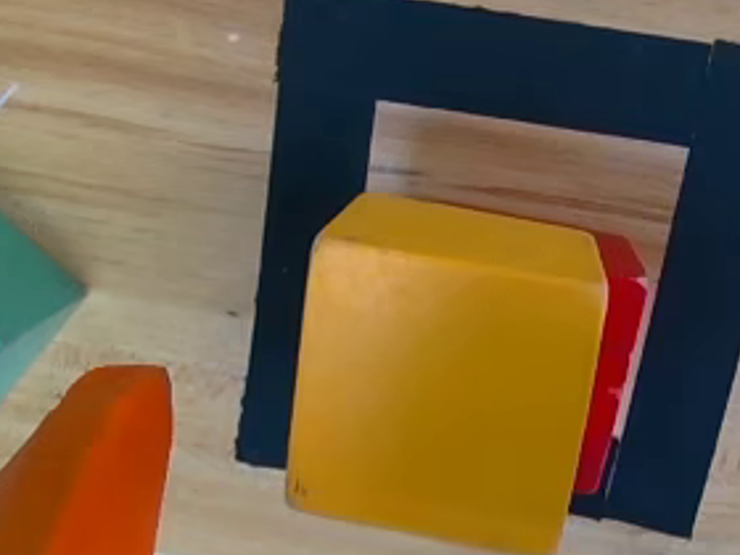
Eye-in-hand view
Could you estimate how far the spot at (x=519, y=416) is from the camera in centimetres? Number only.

13.4

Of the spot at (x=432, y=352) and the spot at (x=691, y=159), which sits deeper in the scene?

spot at (x=691, y=159)

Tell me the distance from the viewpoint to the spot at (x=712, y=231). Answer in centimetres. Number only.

20.5

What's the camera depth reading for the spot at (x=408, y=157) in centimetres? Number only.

21.0

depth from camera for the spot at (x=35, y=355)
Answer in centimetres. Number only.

22.6

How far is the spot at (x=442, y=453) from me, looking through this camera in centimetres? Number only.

13.6

